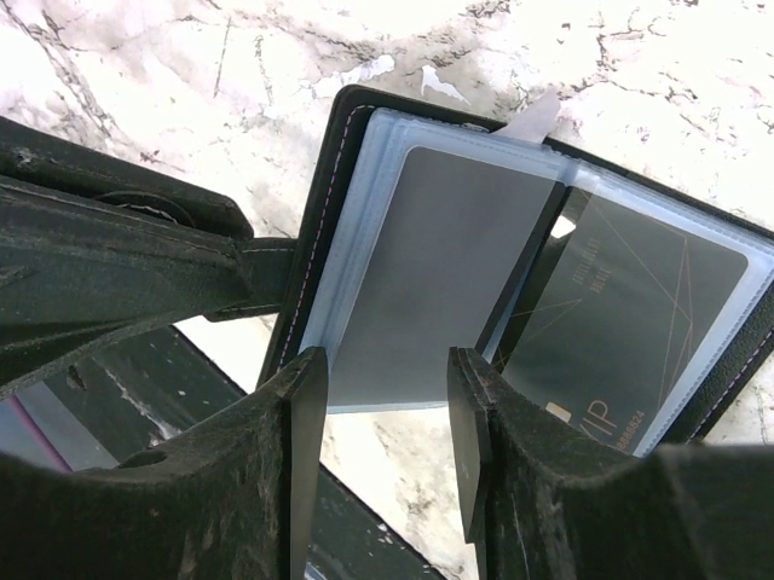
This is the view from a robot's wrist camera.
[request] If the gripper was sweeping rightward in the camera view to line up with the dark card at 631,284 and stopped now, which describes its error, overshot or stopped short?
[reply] stopped short
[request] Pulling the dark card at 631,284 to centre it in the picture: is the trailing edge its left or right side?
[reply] right
